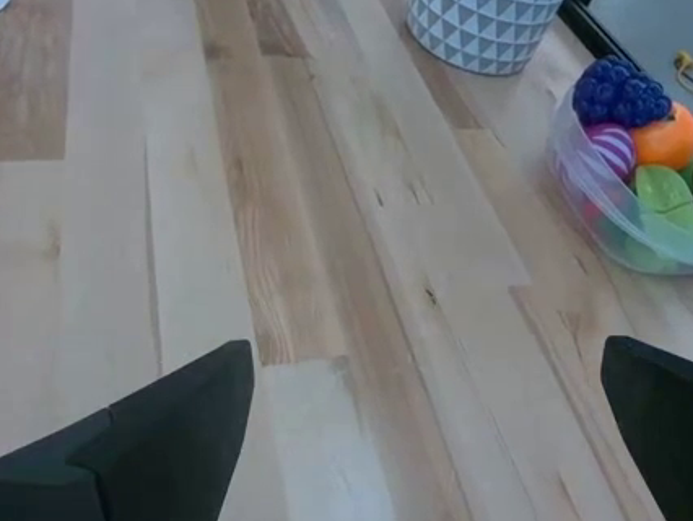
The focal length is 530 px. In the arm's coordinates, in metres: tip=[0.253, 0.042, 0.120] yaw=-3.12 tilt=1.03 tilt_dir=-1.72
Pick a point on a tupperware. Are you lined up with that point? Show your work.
Tupperware: pixel (671, 238)
Spot straight below the gripper: (313, 512)
Gap right in the image ≈ 0.202 m
Gap up in the image ≈ 0.160 m
Image right, in the arm's axes = (cos(yaw), sin(yaw)) = (cos(-3.12), sin(-3.12)) = (-1.000, -0.022)
Image up, in the arm's axes = (-sin(yaw), cos(yaw)) = (0.022, -1.000)
Move = gap right × image right + gap up × image up = 0.202 × (-1.000, -0.022) + 0.160 × (0.022, -1.000) = (-0.198, -0.164) m
Goal = tip + move = (0.253, 0.042) + (-0.198, -0.164) = (0.055, -0.122) m
Distance to move = √((-0.198)² + (-0.164)²) = 0.257 m
Lined up (within 0.02 m)? 0.257 ≥ 0.02, so no
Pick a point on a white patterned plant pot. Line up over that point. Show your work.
White patterned plant pot: pixel (490, 10)
Spot straight below the gripper: (313, 512)
Gap right in the image ≈ 0.107 m
Gap up in the image ≈ 0.371 m
Image right, in the arm's axes = (cos(yaw), sin(yaw)) = (cos(-3.12), sin(-3.12)) = (-1.000, -0.022)
Image up, in the arm's axes = (-sin(yaw), cos(yaw)) = (0.022, -1.000)
Move = gap right × image right + gap up × image up = 0.107 × (-1.000, -0.022) + 0.371 × (0.022, -1.000) = (-0.099, -0.373) m
Goal = tip + move = (0.253, 0.042) + (-0.099, -0.373) = (0.154, -0.331) m
Distance to move = √((-0.099)² + (-0.373)²) = 0.386 m
Lined up to begin with (within 0.02 m)? 0.386 ≥ 0.02, so no
